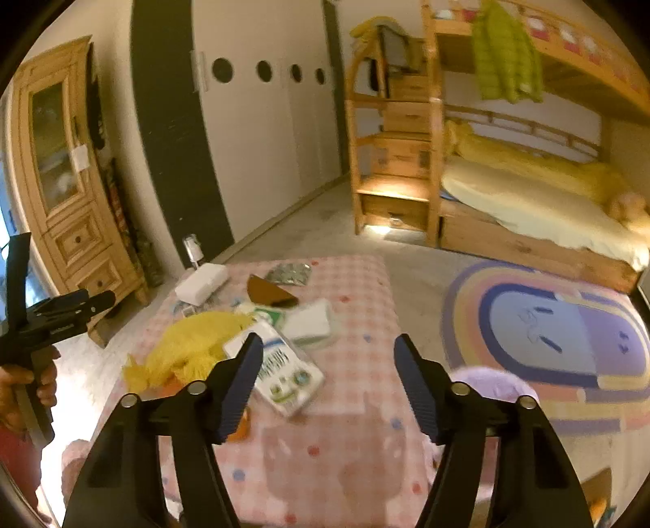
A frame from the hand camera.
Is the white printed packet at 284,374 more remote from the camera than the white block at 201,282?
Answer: no
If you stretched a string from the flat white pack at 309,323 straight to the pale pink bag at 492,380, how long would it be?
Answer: about 395 millimetres
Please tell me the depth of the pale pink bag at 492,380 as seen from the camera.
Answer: about 401 millimetres
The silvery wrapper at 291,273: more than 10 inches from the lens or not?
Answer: yes
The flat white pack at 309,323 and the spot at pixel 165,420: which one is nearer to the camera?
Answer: the spot at pixel 165,420
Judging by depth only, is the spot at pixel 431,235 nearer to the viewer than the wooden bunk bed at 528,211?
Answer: no
